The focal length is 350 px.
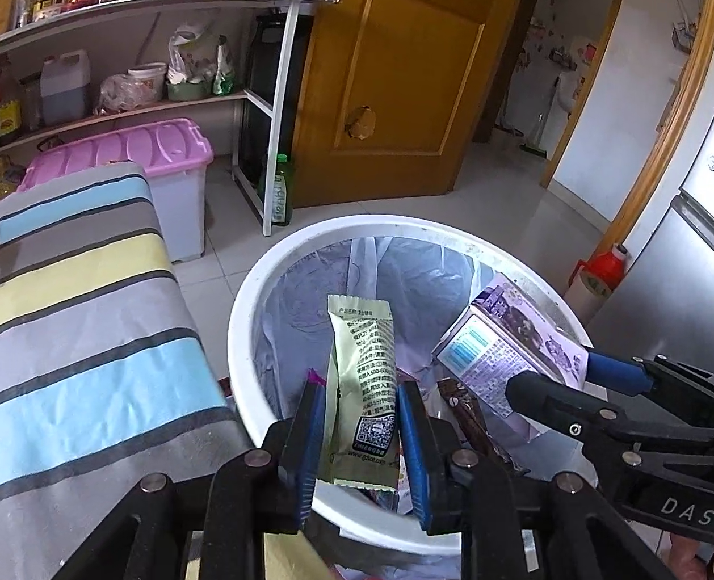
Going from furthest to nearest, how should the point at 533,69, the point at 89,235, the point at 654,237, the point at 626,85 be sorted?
1. the point at 533,69
2. the point at 626,85
3. the point at 654,237
4. the point at 89,235

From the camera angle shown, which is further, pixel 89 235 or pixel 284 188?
pixel 284 188

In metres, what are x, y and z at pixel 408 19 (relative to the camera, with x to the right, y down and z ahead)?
(0.161, -0.876, 0.866)

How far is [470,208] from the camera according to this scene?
156.8cm

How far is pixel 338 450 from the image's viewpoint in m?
0.11

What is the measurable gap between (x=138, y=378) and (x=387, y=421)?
4.70 inches

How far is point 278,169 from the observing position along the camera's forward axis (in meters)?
0.98

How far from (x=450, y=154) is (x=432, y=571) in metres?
1.51

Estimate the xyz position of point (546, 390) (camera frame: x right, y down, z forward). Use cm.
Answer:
(7.5, 4.0, 12.0)

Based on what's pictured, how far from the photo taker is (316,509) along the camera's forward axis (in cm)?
12.0

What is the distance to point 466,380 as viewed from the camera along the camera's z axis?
151 mm

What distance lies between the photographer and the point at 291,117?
1015 millimetres

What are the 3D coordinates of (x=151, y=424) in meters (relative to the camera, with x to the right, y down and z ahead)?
(-0.092, 0.059, 0.127)

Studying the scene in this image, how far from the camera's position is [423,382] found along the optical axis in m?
0.34

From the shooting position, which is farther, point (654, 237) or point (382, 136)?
point (382, 136)

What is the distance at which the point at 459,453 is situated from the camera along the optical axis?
0.08 meters

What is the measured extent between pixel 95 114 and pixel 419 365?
1101mm

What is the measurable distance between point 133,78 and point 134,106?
8.9cm

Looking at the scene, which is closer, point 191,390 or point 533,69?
point 191,390

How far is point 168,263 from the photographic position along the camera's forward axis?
21.0cm

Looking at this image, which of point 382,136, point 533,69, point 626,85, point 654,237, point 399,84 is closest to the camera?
point 654,237

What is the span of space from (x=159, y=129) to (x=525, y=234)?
5.136ft

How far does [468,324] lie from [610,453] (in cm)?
8.0
